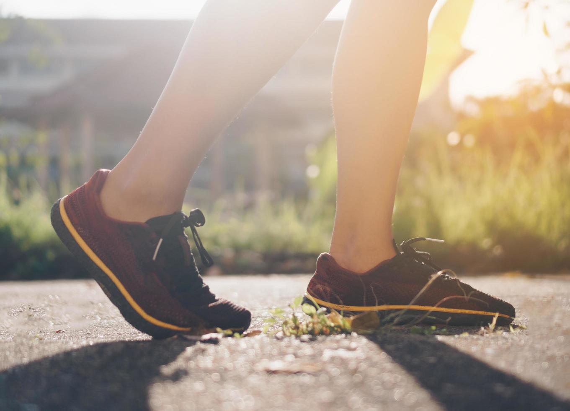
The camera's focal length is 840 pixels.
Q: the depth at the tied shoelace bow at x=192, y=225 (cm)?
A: The range from the camera to the tied shoelace bow at x=192, y=225 is 105.8 cm.
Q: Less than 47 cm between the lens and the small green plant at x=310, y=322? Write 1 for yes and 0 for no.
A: 0
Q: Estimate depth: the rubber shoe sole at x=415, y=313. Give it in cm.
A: The camera sees the rubber shoe sole at x=415, y=313 at a depth of 106.5 cm.
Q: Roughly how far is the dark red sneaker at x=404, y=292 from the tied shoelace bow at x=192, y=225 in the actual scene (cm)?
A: The distance of the dark red sneaker at x=404, y=292 from the tied shoelace bow at x=192, y=225 is about 28.2 cm.
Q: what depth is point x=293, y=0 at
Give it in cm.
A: Looking through the camera, point x=293, y=0 is about 101.5 cm away.
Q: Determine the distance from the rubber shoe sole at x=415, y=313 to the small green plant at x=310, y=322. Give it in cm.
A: The Euclidean distance from the rubber shoe sole at x=415, y=313 to the small green plant at x=310, y=322 measures 15.0 cm.
